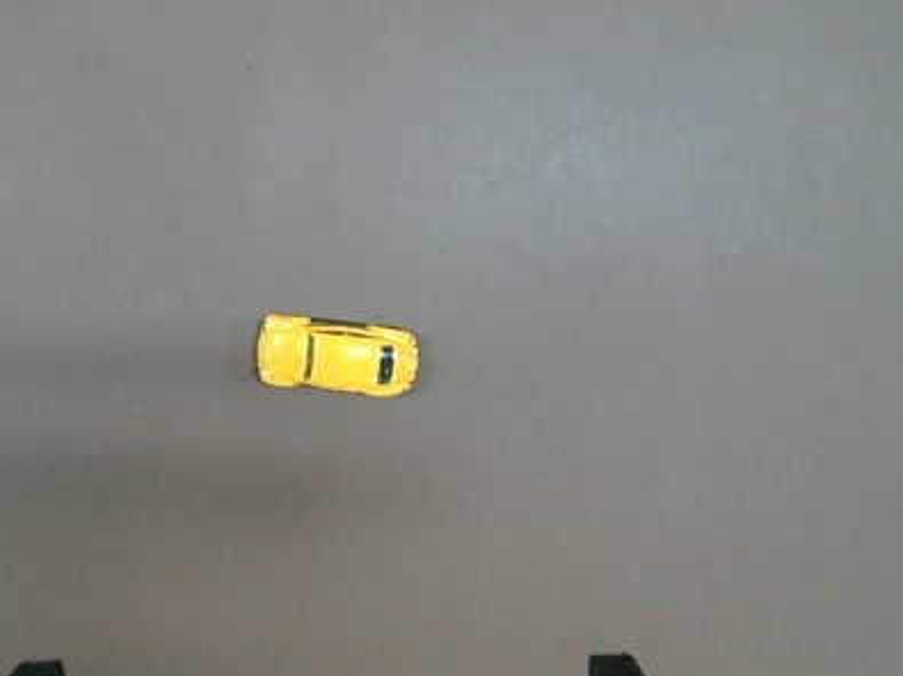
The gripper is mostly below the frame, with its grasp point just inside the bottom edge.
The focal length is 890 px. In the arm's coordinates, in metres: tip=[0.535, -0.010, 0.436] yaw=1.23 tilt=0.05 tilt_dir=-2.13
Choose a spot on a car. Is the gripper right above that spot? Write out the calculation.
Car: pixel (355, 357)
Where the gripper would land: (395, 374)
Offset right in the image ≈ -0.025 m
Offset up in the image ≈ 0.011 m
Image right, in the arm's axes = (cos(yaw), sin(yaw)) = (cos(1.23), sin(1.23)) = (0.334, 0.942)
Image up, in the arm's axes = (-sin(yaw), cos(yaw)) = (-0.942, 0.334)
Move = offset right × image right + offset up × image up = -0.025 × (0.334, 0.942) + 0.011 × (-0.942, 0.334) = (-0.019, -0.020) m
Goal = tip + move = (0.535, -0.010) + (-0.019, -0.020) = (0.516, -0.030) m
Length of the move = √((-0.019)² + (-0.020)²) = 0.028 m
Lined up (within 0.02 m)? 0.028 ≥ 0.02, so no
